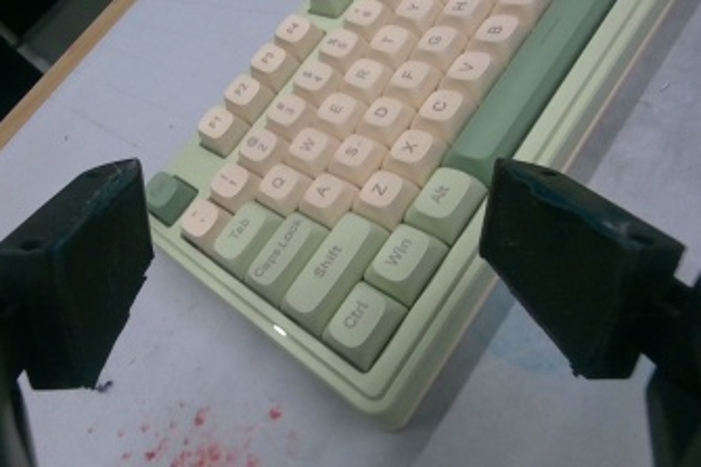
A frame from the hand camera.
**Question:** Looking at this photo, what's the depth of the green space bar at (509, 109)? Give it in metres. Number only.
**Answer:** 0.149

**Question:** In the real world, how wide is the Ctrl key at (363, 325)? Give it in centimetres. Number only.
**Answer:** 1.6

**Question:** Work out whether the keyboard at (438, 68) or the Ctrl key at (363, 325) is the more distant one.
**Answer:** keyboard

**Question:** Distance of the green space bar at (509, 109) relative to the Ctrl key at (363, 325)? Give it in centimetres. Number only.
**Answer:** 8.6

